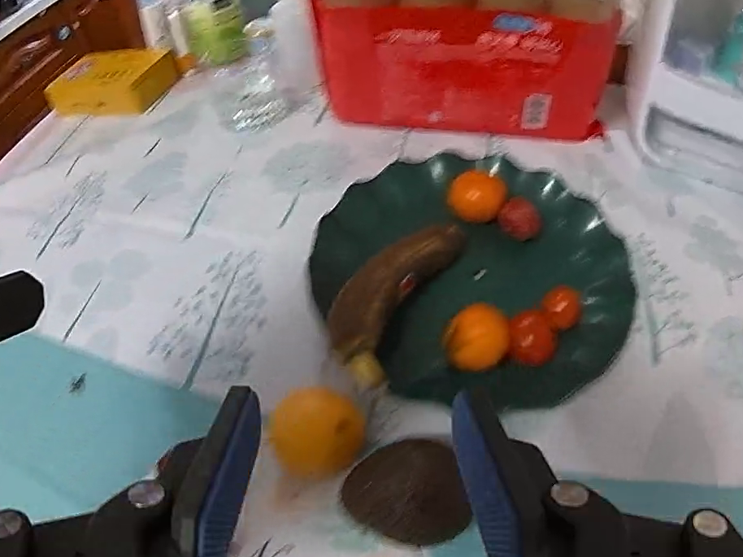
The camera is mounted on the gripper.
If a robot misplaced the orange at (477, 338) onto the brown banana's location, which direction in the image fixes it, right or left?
right
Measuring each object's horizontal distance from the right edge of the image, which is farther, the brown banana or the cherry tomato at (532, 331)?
the brown banana
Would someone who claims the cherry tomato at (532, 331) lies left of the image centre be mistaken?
yes
